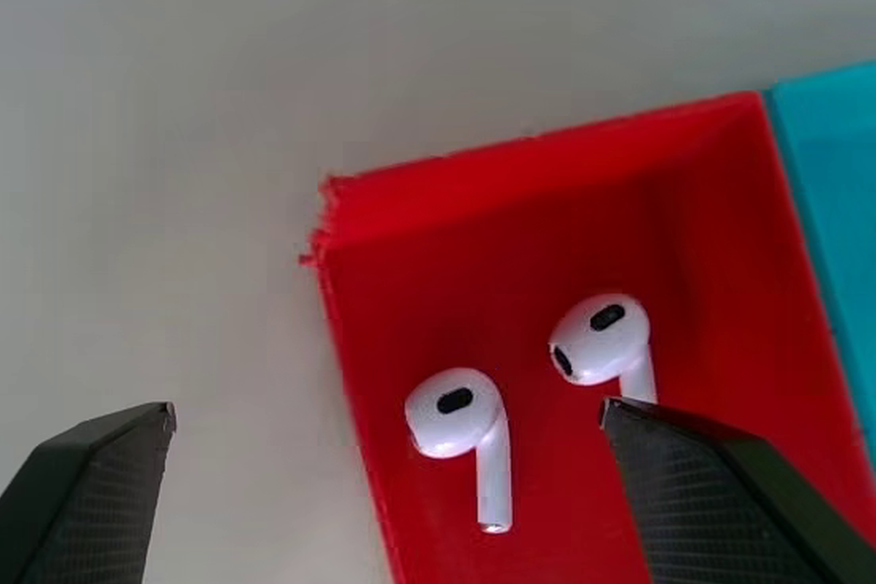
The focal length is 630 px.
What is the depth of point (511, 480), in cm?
16.0
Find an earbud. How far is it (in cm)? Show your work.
Location: (454, 413)
Edges: (442, 373), (494, 531)
Size in the image = √((494 − 442)² + (531 − 373)²) = 166 px
Real size ≈ 4.1 cm
Depth = focal length × real size / size in the image = 630 × 4.1 / 166 = 15.6 cm
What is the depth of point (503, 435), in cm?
15.5
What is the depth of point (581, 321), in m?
0.157
